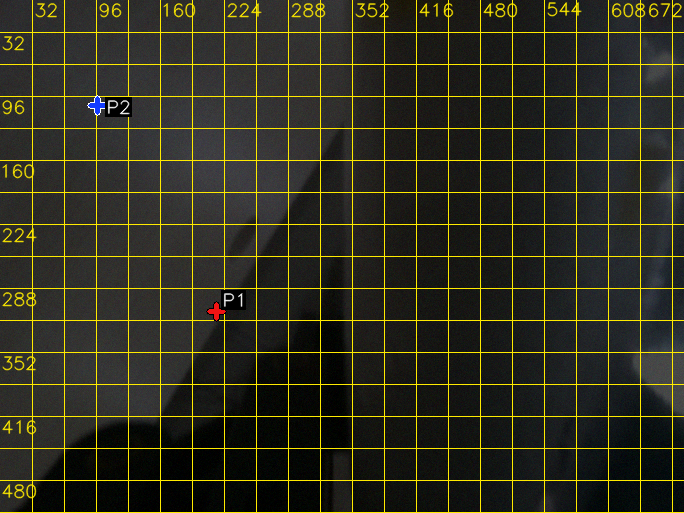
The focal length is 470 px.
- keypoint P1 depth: 47cm.
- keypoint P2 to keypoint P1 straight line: 30cm.
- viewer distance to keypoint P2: 19cm.
